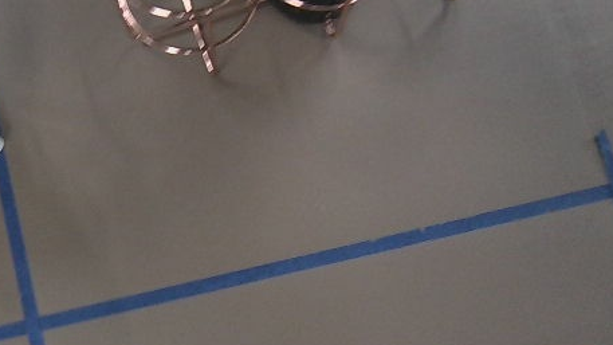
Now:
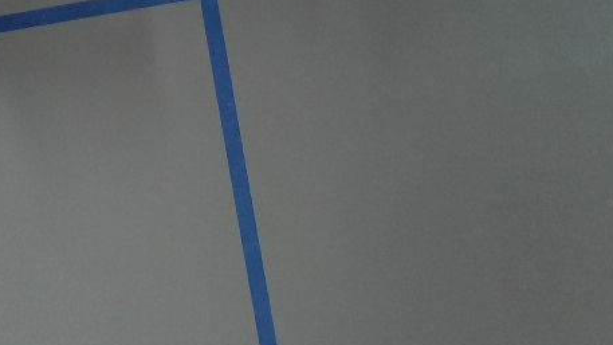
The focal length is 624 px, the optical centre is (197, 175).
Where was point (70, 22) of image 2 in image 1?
out of view
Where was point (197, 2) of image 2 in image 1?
[25, 338]
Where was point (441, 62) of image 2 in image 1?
out of view
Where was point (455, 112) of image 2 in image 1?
out of view
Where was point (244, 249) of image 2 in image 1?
out of view
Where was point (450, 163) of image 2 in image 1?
out of view
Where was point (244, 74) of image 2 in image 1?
out of view
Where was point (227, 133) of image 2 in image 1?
out of view
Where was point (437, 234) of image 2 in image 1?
out of view
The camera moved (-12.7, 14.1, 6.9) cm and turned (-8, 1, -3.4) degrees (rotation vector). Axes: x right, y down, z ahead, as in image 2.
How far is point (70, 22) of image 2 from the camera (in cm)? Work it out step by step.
Same point in image 1: out of view, so can't triangulate
Depth ~ 35.9 cm
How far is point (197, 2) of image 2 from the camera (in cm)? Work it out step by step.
Same point in image 1: (25, 338)
Lens distortion: small
With the camera's turn undone = (25, 338) rotated by (8, -1, 3.4) degrees = (11, 238)
Disparity in y = 238 - 2 = 236 px
Pixels from centre = 238 - 175 = 63 px
Depth = (focal length * move down - pixels from centre * move ahead) / disparity = (624 * 14.1 - 63 * 6.9) / 236 = (8798.4 - 434.7) / 236 = 8363.7 / 236 = 35.4 cm
